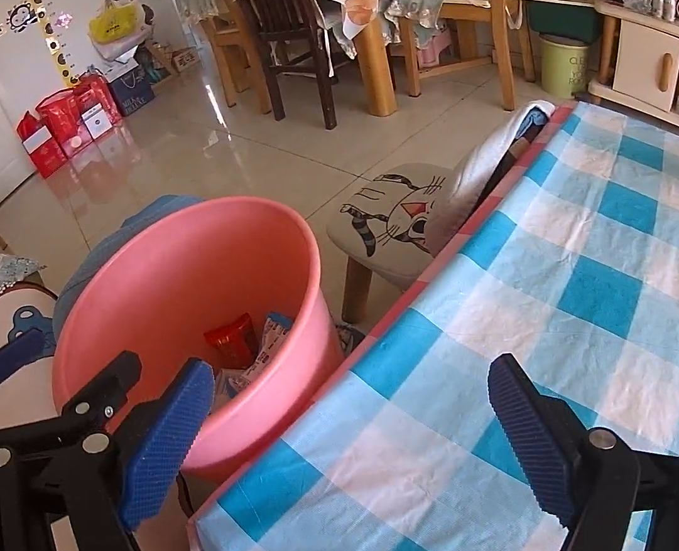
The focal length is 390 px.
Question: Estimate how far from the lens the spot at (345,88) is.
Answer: 166.1 centimetres.

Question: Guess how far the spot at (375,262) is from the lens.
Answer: 55.6 centimetres.

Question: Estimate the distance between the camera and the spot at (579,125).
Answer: 36.4 centimetres.

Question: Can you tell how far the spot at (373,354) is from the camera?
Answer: 23.1 centimetres.

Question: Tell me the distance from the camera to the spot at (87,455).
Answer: 6.5 centimetres.

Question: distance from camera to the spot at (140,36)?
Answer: 228.4 centimetres.

